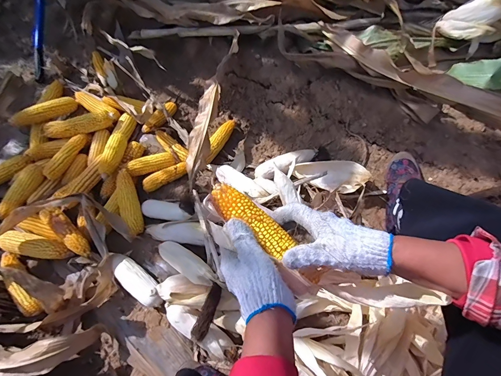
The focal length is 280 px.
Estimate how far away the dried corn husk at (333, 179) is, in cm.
81.3
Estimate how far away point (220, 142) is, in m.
0.90
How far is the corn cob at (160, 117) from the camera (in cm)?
96.9
